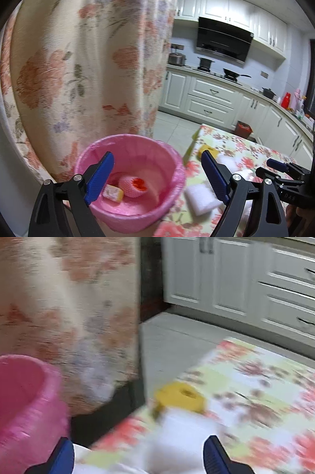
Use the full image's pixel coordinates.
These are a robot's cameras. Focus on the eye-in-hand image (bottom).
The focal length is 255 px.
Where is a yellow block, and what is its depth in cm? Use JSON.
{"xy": [179, 396], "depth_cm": 34.0}
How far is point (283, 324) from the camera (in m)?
1.443
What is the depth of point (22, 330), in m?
0.421
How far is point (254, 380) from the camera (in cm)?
39.8
